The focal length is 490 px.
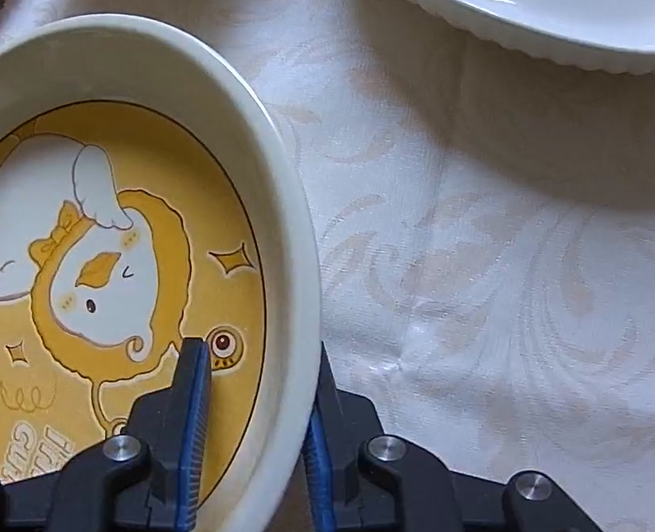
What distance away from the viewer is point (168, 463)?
7.5 cm

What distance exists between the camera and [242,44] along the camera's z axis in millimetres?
151

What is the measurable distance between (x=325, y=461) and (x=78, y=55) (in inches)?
5.47

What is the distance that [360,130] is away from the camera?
13.7cm

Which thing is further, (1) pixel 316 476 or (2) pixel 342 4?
(2) pixel 342 4

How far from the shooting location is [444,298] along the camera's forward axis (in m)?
0.124

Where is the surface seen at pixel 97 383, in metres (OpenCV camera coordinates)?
(-0.064, 0.035, 0.126)

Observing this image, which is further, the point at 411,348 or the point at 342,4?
the point at 342,4

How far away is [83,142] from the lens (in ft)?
0.470

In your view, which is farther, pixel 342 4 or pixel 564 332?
pixel 342 4

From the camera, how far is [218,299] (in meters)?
0.124

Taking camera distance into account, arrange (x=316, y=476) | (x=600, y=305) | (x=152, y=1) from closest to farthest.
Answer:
(x=316, y=476)
(x=600, y=305)
(x=152, y=1)

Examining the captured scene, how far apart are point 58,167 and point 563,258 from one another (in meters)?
0.158

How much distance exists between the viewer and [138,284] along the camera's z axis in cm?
13.1

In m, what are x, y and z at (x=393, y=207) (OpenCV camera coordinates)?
(0.018, -0.015, 0.131)

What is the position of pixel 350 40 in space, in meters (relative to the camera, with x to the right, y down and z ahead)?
(0.009, -0.071, 0.144)

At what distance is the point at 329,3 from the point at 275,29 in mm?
21

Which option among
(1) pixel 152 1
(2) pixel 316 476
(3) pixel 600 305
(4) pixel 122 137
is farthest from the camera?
(1) pixel 152 1

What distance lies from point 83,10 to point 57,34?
0.201 ft

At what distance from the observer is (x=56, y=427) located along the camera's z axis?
0.124 metres

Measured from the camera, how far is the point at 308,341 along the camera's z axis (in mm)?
93

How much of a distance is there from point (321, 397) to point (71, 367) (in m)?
0.081

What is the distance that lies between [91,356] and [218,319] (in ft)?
0.137
